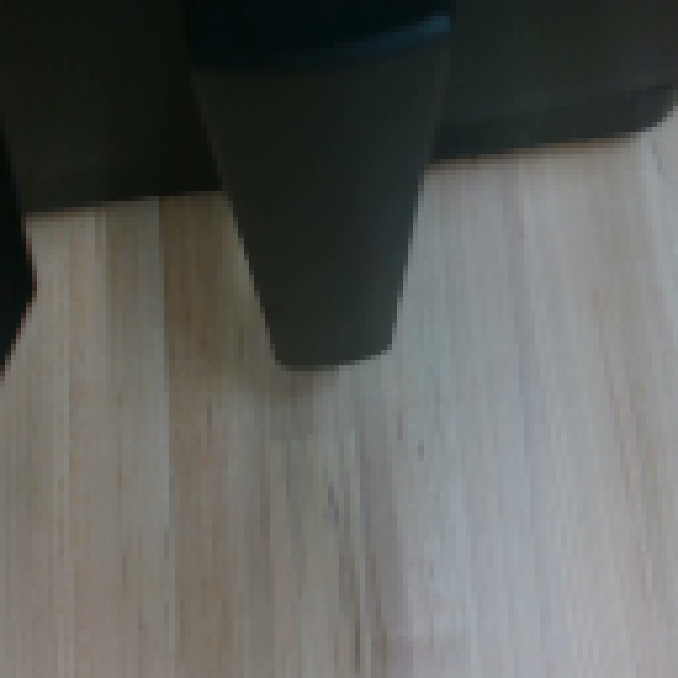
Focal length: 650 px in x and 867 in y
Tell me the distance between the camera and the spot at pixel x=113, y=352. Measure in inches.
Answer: 9.1
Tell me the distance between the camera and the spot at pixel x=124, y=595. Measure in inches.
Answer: 8.7
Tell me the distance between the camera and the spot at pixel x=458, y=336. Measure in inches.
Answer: 9.2
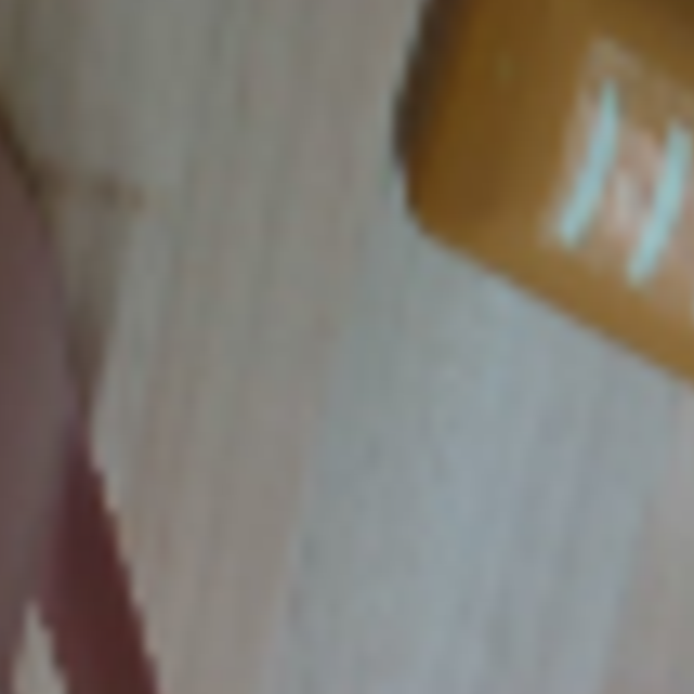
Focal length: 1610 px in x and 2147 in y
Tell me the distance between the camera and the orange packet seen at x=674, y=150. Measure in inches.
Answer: 10.1
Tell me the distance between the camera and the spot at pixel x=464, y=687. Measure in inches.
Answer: 12.4
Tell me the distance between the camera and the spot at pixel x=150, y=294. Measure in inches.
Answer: 11.4
